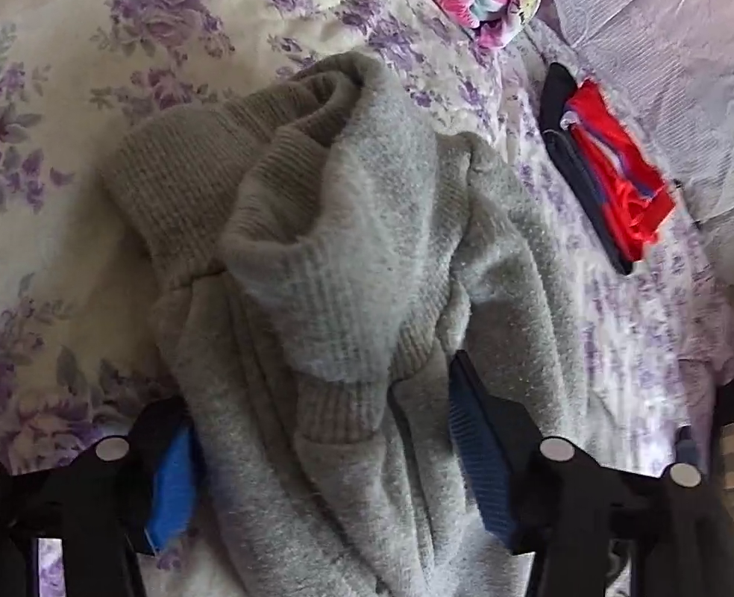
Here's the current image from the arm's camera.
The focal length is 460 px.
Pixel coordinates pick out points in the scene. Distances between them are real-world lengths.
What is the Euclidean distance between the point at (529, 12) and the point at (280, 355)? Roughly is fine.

421 millimeters

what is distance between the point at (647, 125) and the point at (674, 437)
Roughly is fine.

574 millimeters

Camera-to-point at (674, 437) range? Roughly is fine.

669 millimeters

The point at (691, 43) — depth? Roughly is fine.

575 millimeters

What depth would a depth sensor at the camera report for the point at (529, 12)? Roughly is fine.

354 millimeters

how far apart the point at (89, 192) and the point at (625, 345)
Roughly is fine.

562 millimeters

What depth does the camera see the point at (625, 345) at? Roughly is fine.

496 millimeters

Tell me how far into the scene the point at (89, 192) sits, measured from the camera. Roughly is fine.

98 millimeters

